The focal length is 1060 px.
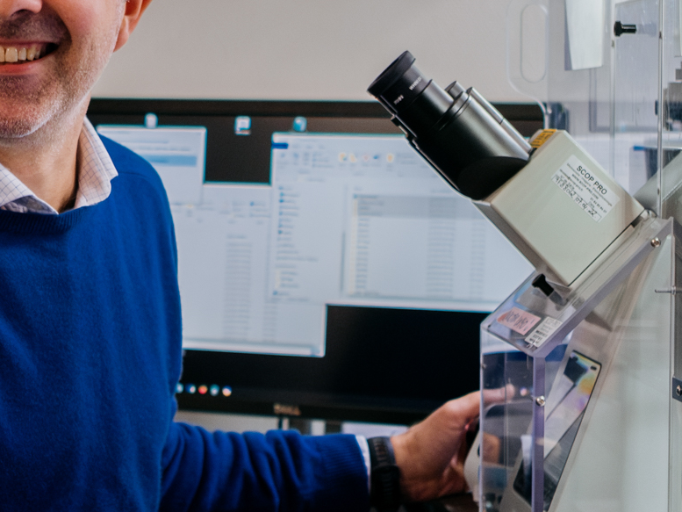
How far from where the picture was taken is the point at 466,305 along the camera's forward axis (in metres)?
1.53

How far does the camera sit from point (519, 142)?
3.37ft

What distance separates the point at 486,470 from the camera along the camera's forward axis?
46.5 inches

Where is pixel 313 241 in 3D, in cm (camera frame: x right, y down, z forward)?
(-4, -2, 154)

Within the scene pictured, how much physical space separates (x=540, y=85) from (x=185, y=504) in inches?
31.8

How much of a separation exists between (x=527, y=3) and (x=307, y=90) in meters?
0.40

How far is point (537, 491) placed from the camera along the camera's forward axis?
105cm

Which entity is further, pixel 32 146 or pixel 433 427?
pixel 433 427

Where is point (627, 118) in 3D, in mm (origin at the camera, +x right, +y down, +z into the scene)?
(299, -145, 1123)

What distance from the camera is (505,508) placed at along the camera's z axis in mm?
1151

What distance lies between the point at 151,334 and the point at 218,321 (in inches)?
14.6

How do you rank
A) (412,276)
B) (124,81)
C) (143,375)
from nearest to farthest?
1. (143,375)
2. (412,276)
3. (124,81)

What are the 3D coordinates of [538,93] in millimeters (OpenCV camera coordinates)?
(306, -253, 1652)

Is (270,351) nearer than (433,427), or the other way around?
(433,427)

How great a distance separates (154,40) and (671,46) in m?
1.04

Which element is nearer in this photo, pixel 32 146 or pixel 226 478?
pixel 32 146

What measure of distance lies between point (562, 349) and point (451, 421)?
28cm

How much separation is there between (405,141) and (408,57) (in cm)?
51

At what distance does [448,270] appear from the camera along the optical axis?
1532 mm

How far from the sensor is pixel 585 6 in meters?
1.20

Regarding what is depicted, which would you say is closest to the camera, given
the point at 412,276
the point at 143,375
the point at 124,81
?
the point at 143,375

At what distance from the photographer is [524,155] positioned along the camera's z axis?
40.1 inches

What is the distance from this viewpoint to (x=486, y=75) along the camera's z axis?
1841mm
